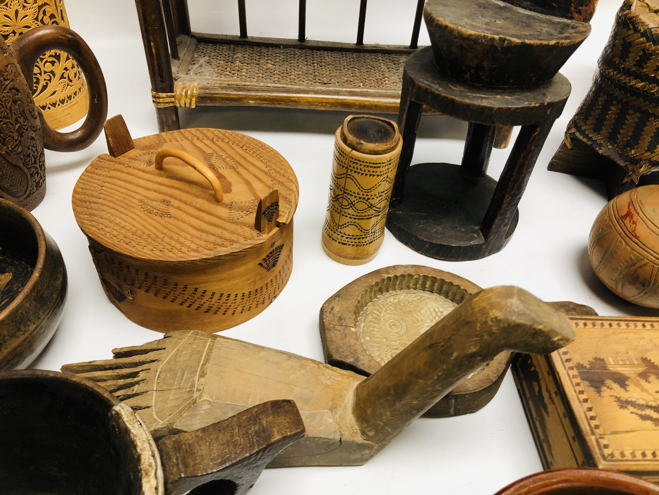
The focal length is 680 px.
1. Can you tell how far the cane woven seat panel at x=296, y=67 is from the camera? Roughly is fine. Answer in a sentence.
The camera is separated from the cane woven seat panel at x=296, y=67 by 759 millimeters.
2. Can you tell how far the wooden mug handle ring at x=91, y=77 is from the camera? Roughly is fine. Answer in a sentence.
The camera is separated from the wooden mug handle ring at x=91, y=77 by 601 millimeters.
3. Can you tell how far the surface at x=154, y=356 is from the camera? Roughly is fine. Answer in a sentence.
The camera is separated from the surface at x=154, y=356 by 458 millimeters.
